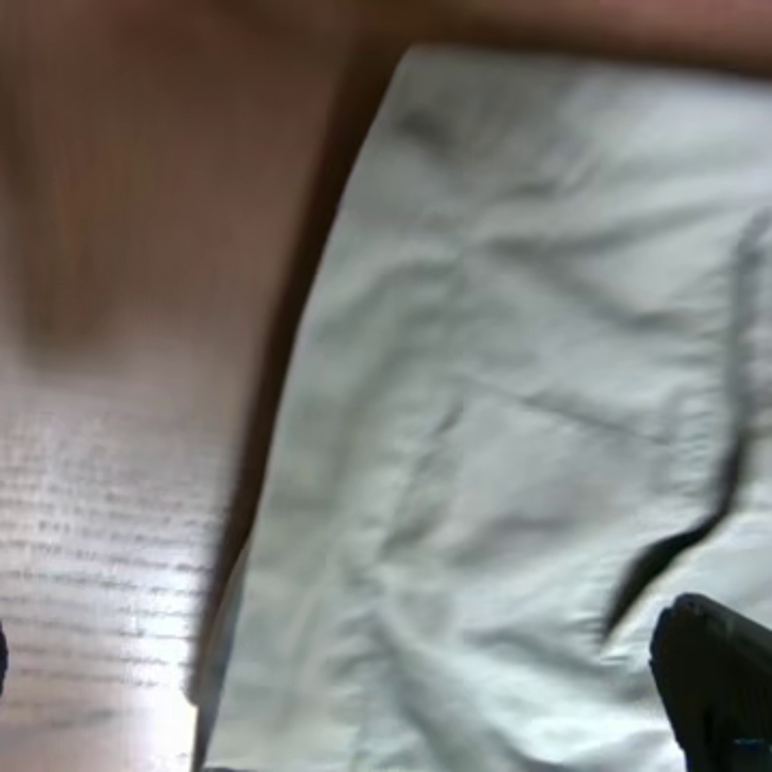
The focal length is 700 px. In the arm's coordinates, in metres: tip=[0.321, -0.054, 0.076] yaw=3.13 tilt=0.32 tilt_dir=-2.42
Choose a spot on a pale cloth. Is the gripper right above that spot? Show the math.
Pale cloth: at (661, 258)
Where the gripper would land: (244, 437)
Offset right in the image ≈ 0.116 m
Offset up in the image ≈ 0.044 m
Image right, in the arm's axes = (cos(yaw), sin(yaw)) = (cos(3.13), sin(3.13)) = (-1.000, 0.012)
Image up, in the arm's axes = (-sin(yaw), cos(yaw)) = (-0.012, -1.000)
Move = offset right × image right + offset up × image up = 0.116 × (-1.000, 0.012) + 0.044 × (-0.012, -1.000) = (-0.117, -0.043) m
New position = tip + move = (0.321, -0.054) + (-0.117, -0.043) = (0.204, -0.097) m
Length of the move = √((-0.117)² + (-0.043)²) = 0.125 m
Lined up (within 0.02 m)? 0.125 ≥ 0.02, so no
